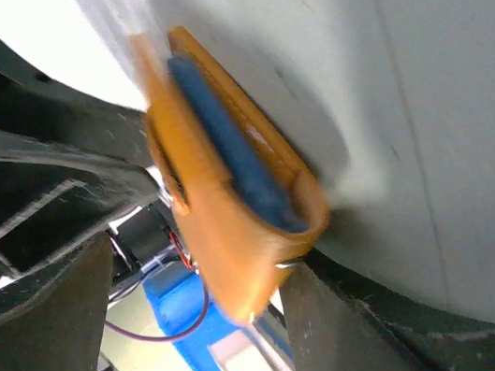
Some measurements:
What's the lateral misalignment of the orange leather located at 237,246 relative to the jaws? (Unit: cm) 1.2 cm right, roughly.
